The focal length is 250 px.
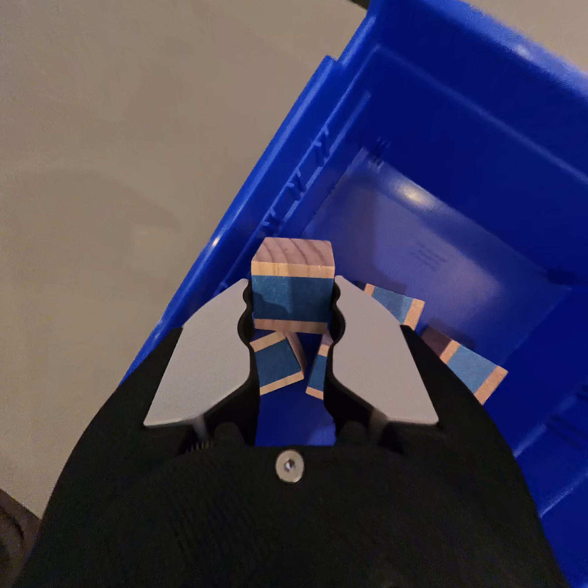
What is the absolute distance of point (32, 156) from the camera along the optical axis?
0.754 ft

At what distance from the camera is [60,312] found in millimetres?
244

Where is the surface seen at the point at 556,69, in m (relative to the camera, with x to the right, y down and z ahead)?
(0.088, -0.075, 0.083)

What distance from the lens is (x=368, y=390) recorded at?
70mm

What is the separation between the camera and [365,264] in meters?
0.195

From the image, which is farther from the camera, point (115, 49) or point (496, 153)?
point (115, 49)

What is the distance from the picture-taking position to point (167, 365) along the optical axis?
0.255ft

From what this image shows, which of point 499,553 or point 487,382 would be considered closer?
point 499,553

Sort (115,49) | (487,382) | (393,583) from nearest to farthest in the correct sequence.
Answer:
(393,583) < (487,382) < (115,49)

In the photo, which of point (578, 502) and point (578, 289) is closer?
point (578, 502)

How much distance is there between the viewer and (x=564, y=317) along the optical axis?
6.63 inches

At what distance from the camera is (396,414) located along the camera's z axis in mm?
64

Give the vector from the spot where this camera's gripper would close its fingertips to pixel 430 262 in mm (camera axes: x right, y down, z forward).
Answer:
(105, -18, 43)

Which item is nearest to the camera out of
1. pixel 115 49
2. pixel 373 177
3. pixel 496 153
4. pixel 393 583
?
pixel 393 583

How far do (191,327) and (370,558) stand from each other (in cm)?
7.9

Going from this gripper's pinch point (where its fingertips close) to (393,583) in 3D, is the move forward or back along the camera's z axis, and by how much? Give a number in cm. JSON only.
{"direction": "back", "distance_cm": 10.8}

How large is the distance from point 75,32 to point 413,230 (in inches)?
12.96

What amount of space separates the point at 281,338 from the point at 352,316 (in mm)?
82

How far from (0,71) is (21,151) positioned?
7.1 cm

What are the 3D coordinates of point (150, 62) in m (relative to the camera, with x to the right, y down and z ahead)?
(-0.119, -0.193, 0.205)

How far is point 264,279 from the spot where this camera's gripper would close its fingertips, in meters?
0.031

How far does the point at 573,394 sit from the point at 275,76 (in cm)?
29.0

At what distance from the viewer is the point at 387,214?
0.619 ft

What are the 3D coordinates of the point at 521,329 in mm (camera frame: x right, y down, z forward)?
(169, 26, 184)

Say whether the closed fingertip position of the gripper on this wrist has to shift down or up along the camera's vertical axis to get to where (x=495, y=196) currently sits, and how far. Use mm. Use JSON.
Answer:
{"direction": "up", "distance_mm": 51}

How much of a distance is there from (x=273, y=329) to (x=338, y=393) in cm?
6.5

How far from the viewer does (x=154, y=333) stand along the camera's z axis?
117 mm
